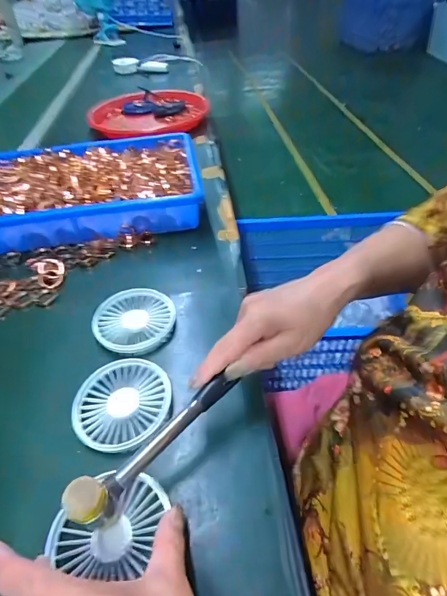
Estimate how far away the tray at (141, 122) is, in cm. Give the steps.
Edge pixels: (86, 119), (210, 107)
True span ≈ 29.5 cm
Span in pixels = √((210 - 86)² + (119 - 107)²) = 125 px
Focal length ≈ 350 px
Distance from the camera = focal length × true span / span in pixels = 350 × 29.5 / 125 = 82.6 cm
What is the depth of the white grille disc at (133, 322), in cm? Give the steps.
Edge pixels: (91, 322), (175, 322)
True span ≈ 9.7 cm
Span in pixels = 175 - 91 = 84 px
Distance from the camera = focal length × true span / span in pixels = 350 × 9.7 / 84 = 40.4 cm
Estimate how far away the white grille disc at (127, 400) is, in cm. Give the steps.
Edge pixels: (72, 405), (171, 405)
True span ≈ 9.3 cm
Span in pixels = 171 - 72 = 99 px
Distance from the camera = focal length × true span / span in pixels = 350 × 9.3 / 99 = 32.9 cm
